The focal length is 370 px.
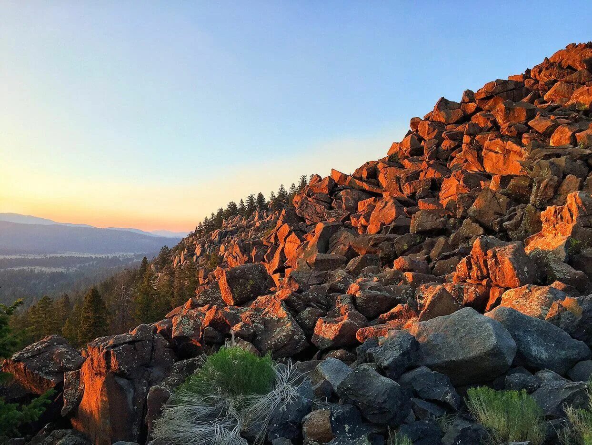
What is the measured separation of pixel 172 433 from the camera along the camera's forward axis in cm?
796

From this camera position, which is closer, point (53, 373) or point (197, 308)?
point (53, 373)

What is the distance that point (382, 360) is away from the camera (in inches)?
334

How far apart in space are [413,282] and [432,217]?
11399 millimetres

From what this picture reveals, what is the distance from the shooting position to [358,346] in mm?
10898

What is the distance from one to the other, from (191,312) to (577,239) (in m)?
16.6

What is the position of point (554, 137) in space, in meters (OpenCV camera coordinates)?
(22.08, -7.22, 31.45)

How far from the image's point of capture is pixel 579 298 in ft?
34.5

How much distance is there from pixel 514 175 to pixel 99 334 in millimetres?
53441

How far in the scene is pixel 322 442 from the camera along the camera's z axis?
667 cm

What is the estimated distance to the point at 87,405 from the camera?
460 inches

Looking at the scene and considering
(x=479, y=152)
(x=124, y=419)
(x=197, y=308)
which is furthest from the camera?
(x=479, y=152)

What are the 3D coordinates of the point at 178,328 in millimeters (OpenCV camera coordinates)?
(-4546, 4077, 14234)

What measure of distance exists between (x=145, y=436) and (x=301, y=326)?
20.2ft

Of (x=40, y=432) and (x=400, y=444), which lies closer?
(x=400, y=444)

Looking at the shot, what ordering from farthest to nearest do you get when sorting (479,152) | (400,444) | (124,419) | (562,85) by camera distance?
(562,85) > (479,152) > (124,419) > (400,444)

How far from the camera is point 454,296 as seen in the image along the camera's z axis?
13.7 metres

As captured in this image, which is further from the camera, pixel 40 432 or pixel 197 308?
pixel 197 308

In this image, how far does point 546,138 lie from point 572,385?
3333 centimetres

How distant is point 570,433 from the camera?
20.1 feet

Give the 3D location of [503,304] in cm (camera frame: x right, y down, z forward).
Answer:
(668, 265, 1188)

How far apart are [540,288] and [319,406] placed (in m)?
8.39

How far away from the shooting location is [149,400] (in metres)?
10.4
